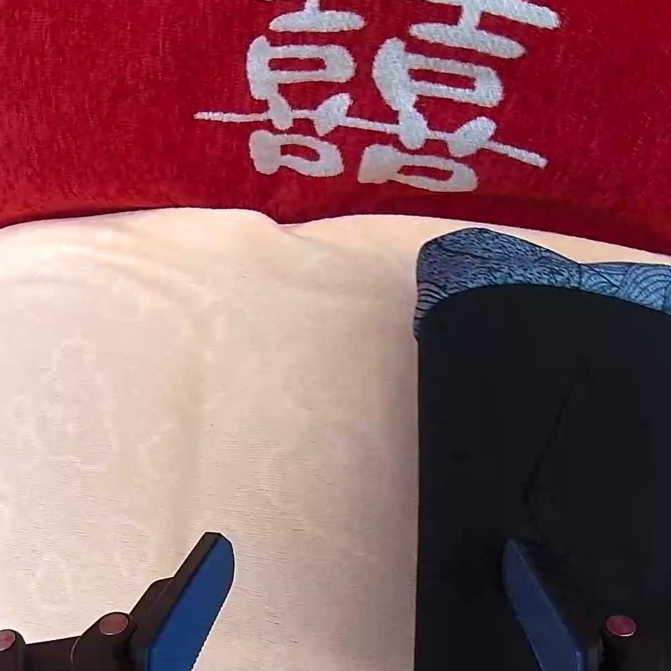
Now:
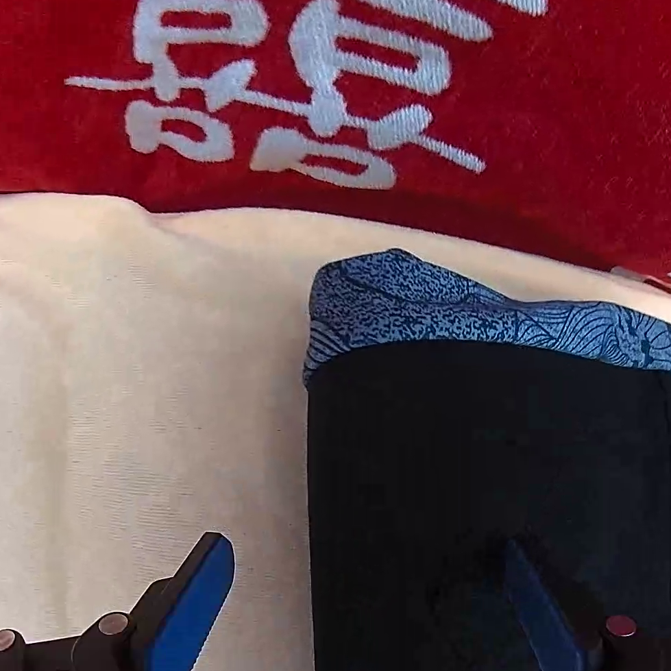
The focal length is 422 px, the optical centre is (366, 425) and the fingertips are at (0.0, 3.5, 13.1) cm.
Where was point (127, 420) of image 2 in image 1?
[257, 389]
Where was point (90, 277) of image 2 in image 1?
[224, 273]
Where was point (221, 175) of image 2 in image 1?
[336, 188]
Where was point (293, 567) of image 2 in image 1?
[404, 514]
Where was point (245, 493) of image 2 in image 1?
[364, 450]
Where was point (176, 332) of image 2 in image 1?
[301, 314]
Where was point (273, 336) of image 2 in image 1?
[387, 316]
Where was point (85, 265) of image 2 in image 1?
[220, 263]
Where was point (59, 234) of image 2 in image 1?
[197, 238]
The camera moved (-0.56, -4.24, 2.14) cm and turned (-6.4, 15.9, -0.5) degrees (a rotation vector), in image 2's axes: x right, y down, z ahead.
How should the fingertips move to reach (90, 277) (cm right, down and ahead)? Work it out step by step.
Same point in image 1: (224, 273)
Lens distortion: too large to triangulate
Depth by eye ≈ 16.9 cm
Right of the camera ≈ -13.9 cm
Down from the camera ≈ -7.4 cm
From the fingertips = (right, down, depth) − fingertips = (-13.9, -7.4, 16.9) − (0.0, 3.5, 13.1) = (-13.9, -10.9, 3.8) cm
Would closing now pinch that exact spot? no
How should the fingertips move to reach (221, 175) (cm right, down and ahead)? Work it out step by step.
Same point in image 1: (336, 188)
Lens distortion: too large to triangulate
Depth by eye ≈ 16.8 cm
Right of the camera ≈ -6.9 cm
Down from the camera ≈ -12.0 cm
From the fingertips = (right, down, depth) − fingertips = (-6.9, -12.0, 16.8) − (0.0, 3.5, 13.1) = (-6.9, -15.5, 3.7) cm
Would closing now pinch that exact spot? no
